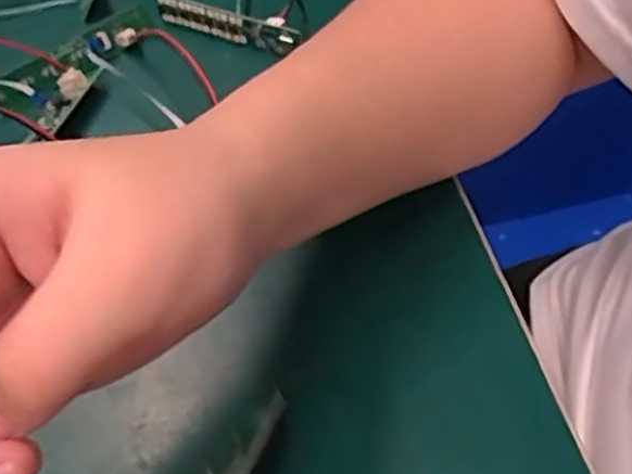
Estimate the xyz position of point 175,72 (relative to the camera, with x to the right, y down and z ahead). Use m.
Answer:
(-0.070, -0.083, 0.387)

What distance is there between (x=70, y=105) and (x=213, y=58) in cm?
7.4

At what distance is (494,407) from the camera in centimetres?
25.1

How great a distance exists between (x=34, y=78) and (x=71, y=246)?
241mm

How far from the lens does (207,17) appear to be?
0.382 metres

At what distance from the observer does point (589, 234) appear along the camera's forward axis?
0.507 meters

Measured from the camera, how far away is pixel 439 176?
29.5 cm

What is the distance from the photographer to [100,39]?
382mm

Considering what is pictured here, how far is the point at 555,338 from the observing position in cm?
39.7

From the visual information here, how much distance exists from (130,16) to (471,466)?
27.5 cm

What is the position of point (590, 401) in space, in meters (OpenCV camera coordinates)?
(0.126, 0.075, 0.355)

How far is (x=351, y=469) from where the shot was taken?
0.241 meters

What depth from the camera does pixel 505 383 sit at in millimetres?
255

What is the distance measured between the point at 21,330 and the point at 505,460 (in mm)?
153

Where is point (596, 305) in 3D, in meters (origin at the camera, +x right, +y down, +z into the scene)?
(0.143, 0.034, 0.390)

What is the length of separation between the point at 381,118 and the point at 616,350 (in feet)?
0.607

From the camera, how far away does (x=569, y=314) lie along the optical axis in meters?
0.400
